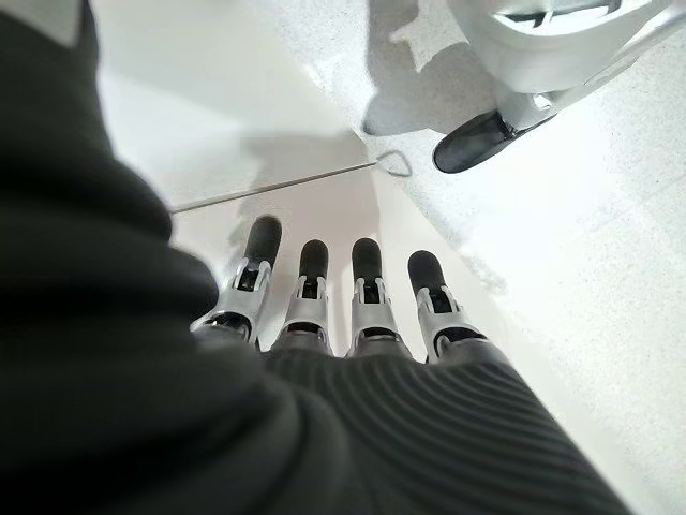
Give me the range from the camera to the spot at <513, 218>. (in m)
0.501 metres.
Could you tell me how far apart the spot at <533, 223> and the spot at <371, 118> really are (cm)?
30.3 centimetres.
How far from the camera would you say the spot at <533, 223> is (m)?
0.495 metres.
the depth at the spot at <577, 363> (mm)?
524 millimetres.
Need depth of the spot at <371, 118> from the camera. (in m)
0.525 metres.
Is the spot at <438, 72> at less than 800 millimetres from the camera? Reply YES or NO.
YES.
